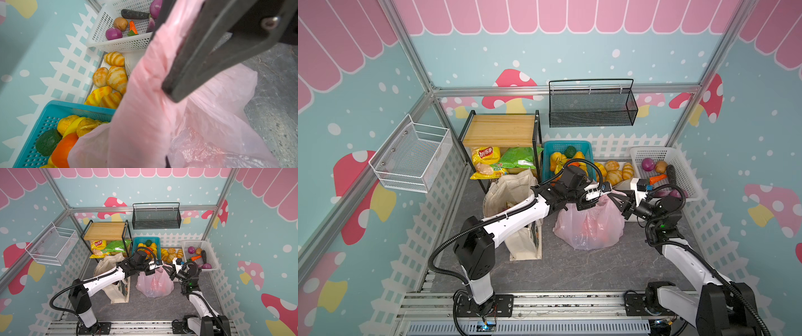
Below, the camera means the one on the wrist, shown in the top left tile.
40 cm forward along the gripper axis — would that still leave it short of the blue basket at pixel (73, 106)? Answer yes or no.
No.
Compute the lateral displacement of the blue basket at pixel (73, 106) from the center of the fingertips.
Left by 23 cm.
